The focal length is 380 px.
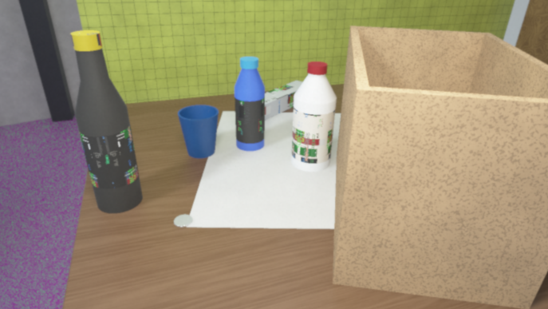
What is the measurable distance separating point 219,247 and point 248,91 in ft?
0.887

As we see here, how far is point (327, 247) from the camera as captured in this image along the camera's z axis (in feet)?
1.518

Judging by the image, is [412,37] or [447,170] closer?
[447,170]

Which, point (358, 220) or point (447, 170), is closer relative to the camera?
point (447, 170)

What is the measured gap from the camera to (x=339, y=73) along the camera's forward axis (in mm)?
1098

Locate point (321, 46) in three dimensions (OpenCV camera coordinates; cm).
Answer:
(13.2, -29.8, 104.2)

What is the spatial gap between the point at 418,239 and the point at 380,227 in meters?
0.039

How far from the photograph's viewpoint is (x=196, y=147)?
2.084ft

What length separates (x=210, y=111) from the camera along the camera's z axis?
658 millimetres

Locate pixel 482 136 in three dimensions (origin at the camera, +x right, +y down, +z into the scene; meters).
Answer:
(0.172, -0.014, 0.308)

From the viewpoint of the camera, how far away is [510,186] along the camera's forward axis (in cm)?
32.5

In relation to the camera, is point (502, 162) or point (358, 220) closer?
point (502, 162)

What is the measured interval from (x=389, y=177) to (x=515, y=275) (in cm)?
16.6

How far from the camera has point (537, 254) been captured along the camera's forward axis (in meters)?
0.353

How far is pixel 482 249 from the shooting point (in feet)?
1.180

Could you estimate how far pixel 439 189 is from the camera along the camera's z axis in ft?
1.106

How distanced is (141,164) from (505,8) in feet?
3.944
